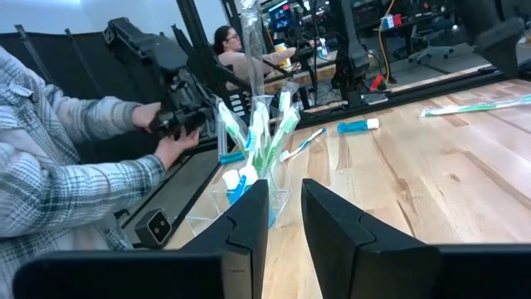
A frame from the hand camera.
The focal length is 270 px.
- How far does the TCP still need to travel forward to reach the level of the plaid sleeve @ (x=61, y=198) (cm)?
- 20.4 centimetres
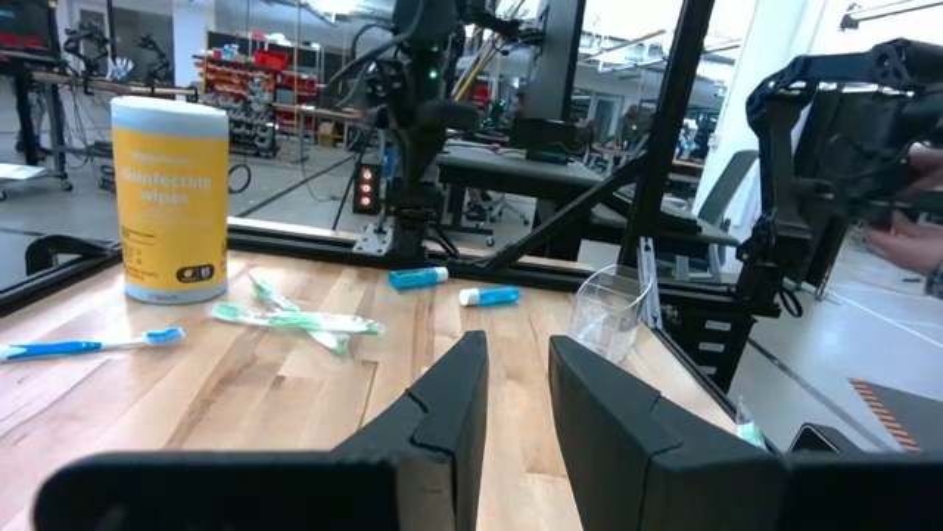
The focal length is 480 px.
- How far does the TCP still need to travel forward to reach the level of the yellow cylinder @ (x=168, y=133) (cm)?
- 33.8 centimetres
